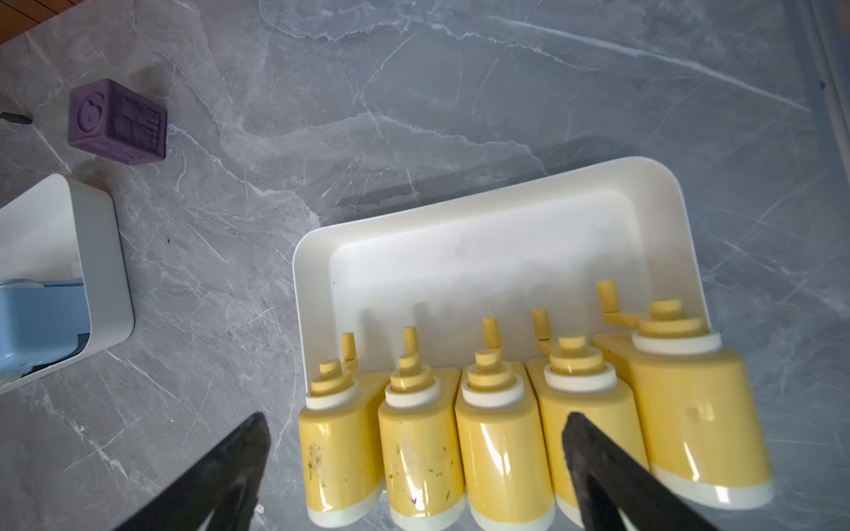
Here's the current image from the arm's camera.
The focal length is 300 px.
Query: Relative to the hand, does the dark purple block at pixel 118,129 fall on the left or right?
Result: left
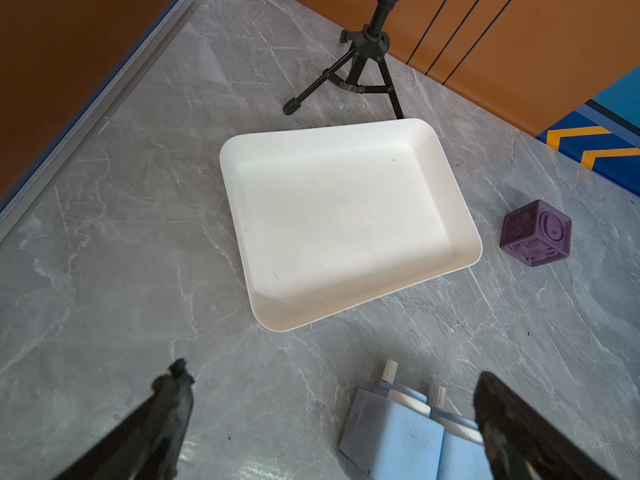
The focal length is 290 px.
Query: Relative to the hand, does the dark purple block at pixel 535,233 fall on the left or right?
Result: right
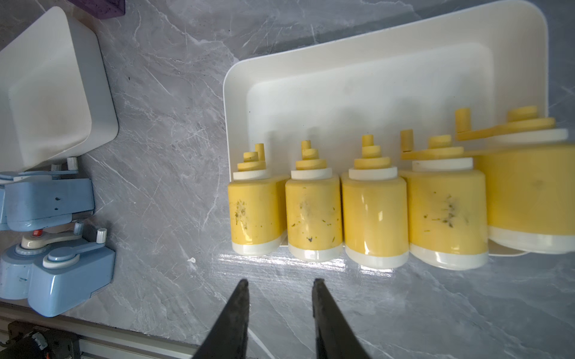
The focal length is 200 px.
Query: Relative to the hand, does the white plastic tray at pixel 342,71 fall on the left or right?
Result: right
